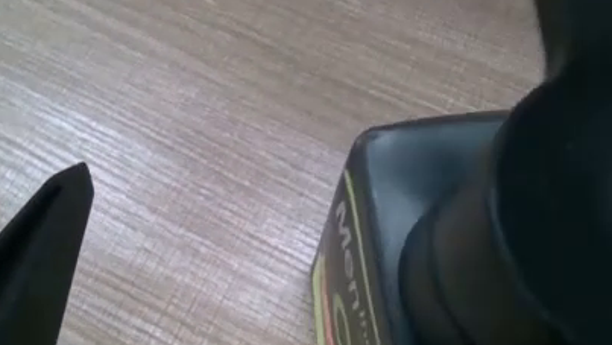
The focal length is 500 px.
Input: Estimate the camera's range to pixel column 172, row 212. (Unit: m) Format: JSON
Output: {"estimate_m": 0.172}
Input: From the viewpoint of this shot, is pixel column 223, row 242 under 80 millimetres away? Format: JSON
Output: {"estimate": false}
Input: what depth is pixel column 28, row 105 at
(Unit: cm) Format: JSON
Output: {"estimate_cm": 18.1}
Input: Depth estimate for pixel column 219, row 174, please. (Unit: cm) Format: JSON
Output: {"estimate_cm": 17.9}
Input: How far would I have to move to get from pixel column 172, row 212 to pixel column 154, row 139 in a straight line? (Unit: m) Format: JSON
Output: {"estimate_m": 0.030}
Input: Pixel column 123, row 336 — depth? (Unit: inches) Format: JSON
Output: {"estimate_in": 6.1}
